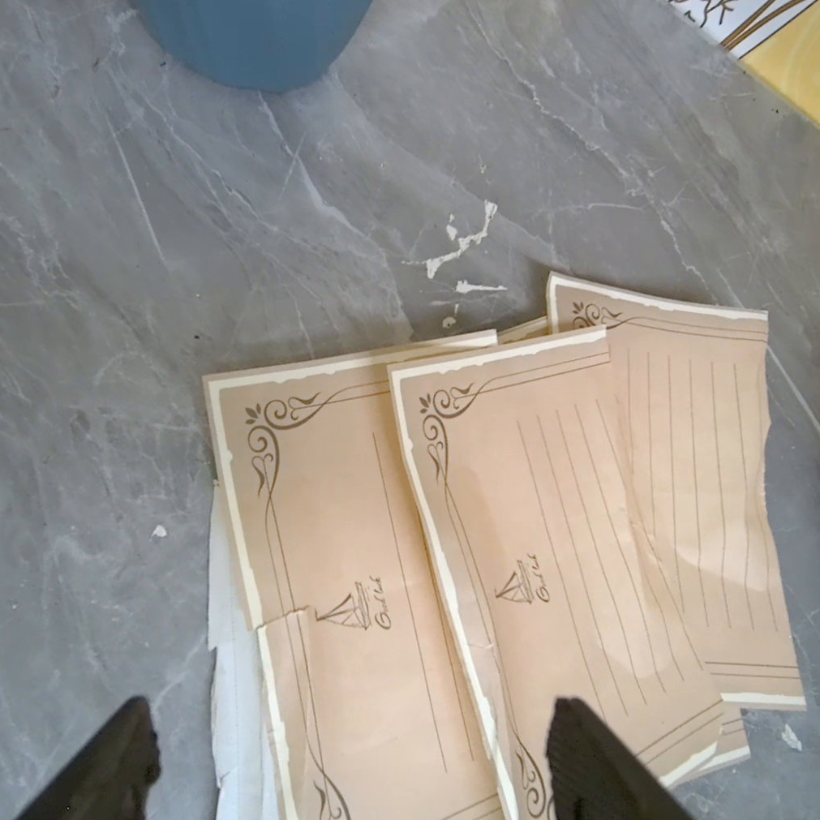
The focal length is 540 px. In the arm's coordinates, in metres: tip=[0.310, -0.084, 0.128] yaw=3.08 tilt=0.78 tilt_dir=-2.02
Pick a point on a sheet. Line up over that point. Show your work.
Sheet: at (565, 620)
Where the gripper would land: (239, 642)
Error right in the image ≈ 0.133 m
Error up in the image ≈ 0.003 m
Image right, in the arm's axes = (cos(yaw), sin(yaw)) = (cos(3.08), sin(3.08)) = (-0.998, 0.062)
Image up, in the arm's axes = (-sin(yaw), cos(yaw)) = (-0.062, -0.998)
Move = error right * image right + error up * image up = 0.133 * (-0.998, 0.062) + 0.003 * (-0.062, -0.998) = (-0.133, 0.005) m
New position = tip + move = (0.310, -0.084) + (-0.133, 0.005) = (0.177, -0.079) m
Distance to move = sqrt((-0.133)^2 + 0.005^2) = 0.133 m
Lined up before the move (within 0.02 m)? 0.133 >= 0.02, so no
